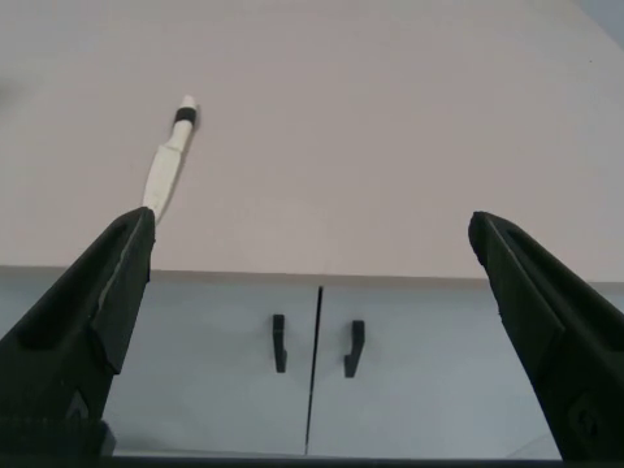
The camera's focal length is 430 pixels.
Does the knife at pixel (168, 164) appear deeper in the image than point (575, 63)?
No
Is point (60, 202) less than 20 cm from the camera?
No
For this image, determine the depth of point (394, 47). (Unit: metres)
0.618
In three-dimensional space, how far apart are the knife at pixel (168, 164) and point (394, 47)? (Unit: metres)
0.377
